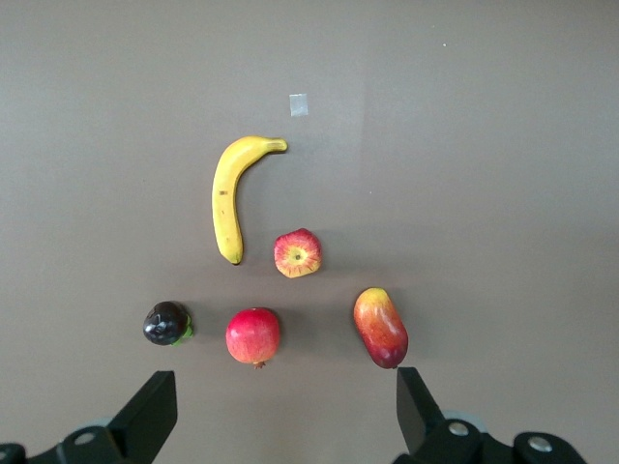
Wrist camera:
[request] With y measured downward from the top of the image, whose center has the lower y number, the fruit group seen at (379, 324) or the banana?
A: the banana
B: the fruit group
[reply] A
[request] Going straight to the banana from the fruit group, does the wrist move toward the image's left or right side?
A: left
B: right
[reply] A
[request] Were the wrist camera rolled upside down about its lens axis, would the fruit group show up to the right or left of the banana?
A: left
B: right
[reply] A
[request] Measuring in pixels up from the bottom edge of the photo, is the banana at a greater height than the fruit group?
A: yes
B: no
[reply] A
